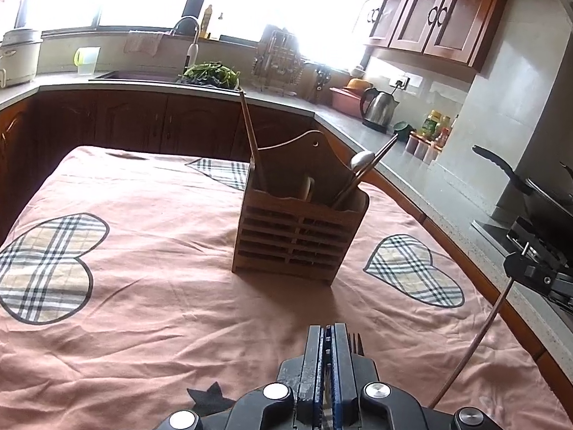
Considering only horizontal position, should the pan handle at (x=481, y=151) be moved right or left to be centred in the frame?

left

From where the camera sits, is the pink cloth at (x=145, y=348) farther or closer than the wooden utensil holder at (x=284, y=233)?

closer

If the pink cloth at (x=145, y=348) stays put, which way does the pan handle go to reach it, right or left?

left

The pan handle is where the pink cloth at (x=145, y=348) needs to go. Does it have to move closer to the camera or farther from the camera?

farther

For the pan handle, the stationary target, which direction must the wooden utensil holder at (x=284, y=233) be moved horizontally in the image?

right

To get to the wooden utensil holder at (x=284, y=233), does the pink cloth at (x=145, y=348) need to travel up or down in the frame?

up

